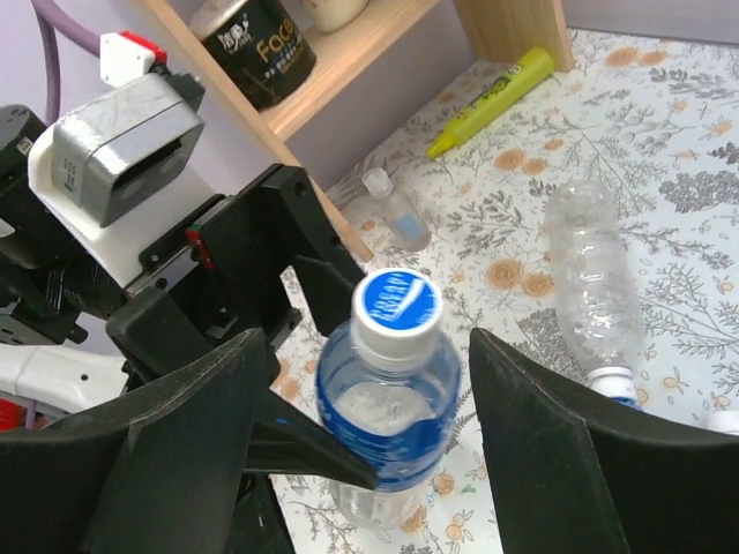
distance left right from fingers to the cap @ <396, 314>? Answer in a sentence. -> The side offset from the fingertips to the cap @ <396, 314> works out to 10 mm right.
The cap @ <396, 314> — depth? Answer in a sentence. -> The image puts the cap @ <396, 314> at a depth of 148 mm.
